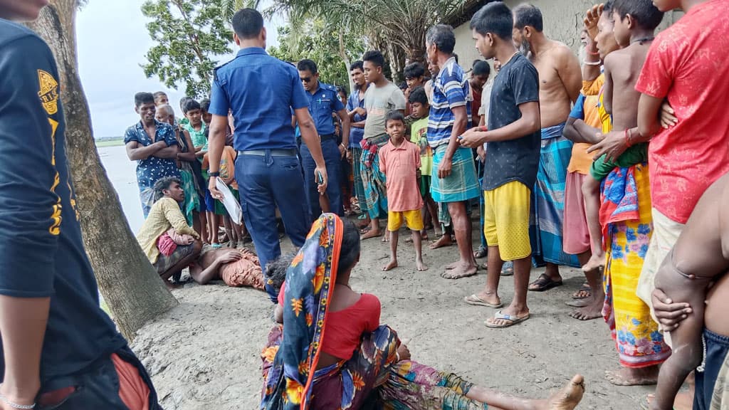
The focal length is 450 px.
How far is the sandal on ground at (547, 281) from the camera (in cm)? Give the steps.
Edge pixels: (528, 289), (561, 276)
Real size ≈ 27.9 cm
Apparent size = sqrt((561 - 528)^2 + (289 - 276)^2) = 35 px
Distance = focal length * real size / apparent size = 450 * 27.9 / 35 = 358.7 cm
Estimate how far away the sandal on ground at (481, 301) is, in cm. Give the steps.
Edge pixels: (463, 298), (502, 303)
Real size ≈ 28.9 cm
Apparent size = sqrt((502 - 463)^2 + (303 - 298)^2) = 39 px
Distance = focal length * real size / apparent size = 450 * 28.9 / 39 = 333.5 cm
